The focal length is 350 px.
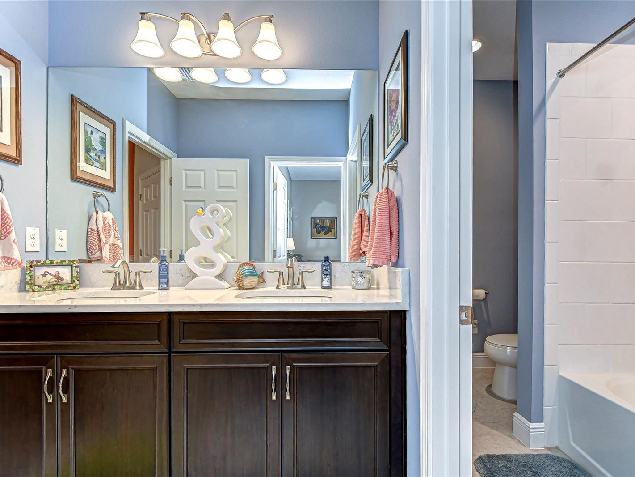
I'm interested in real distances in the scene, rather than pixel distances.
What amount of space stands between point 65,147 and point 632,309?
3.03 m

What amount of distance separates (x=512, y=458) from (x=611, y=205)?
4.29ft

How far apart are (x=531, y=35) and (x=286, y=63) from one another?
1.27 meters

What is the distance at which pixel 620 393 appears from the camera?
62.8 inches

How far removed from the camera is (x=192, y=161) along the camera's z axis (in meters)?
1.99

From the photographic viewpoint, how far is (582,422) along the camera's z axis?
5.04ft

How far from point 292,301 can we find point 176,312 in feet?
1.45

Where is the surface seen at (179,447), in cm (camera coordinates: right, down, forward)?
(-52, 79, 134)

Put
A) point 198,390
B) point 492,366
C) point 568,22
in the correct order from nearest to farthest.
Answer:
point 198,390 → point 568,22 → point 492,366

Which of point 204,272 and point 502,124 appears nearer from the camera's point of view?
point 204,272

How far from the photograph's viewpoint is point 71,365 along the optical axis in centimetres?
135

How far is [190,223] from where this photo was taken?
193 centimetres

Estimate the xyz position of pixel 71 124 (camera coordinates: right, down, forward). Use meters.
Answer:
(-1.32, -0.61, 1.94)

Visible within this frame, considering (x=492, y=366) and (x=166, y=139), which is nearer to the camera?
(x=166, y=139)

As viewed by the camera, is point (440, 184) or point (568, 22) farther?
point (568, 22)

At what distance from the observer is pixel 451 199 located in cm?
109

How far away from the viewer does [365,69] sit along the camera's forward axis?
6.45 feet

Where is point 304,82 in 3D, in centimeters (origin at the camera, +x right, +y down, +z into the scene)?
(-7, -88, 199)

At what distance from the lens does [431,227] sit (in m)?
1.10

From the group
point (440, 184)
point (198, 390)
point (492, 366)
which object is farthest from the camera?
point (492, 366)

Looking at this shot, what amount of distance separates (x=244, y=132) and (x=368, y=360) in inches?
55.1

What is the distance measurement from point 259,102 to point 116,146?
828 millimetres

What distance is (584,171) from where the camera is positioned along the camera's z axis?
1679 millimetres
